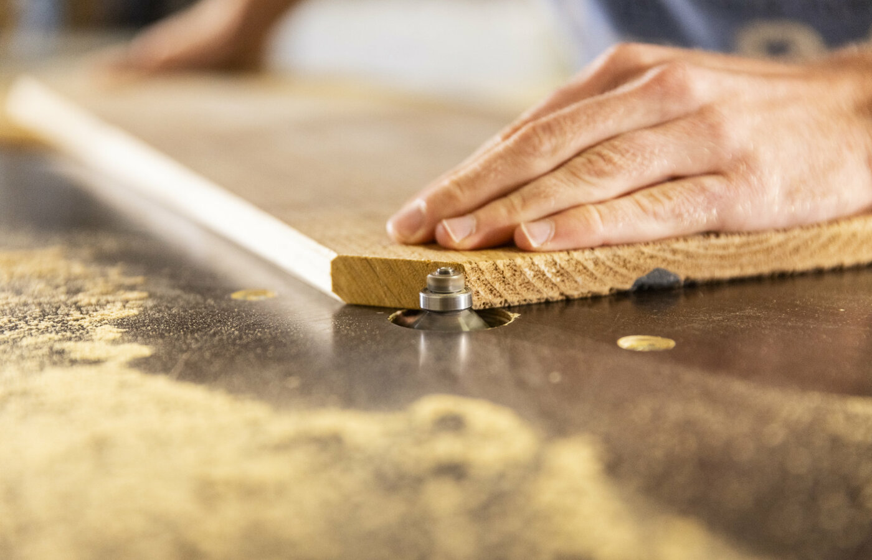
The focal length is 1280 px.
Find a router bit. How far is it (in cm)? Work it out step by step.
Location: (447, 303)
Edges: (431, 272), (461, 330)
Size in pixels = sqrt((461 - 431)^2 + (330 - 272)^2) = 65 px
True size: about 1.6 cm
Depth = focal length * true size / size in pixels = 1280 * 1.6 / 65 = 31.5 cm
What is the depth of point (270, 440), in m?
0.26
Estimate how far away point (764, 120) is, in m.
0.37
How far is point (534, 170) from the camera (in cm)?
34.7
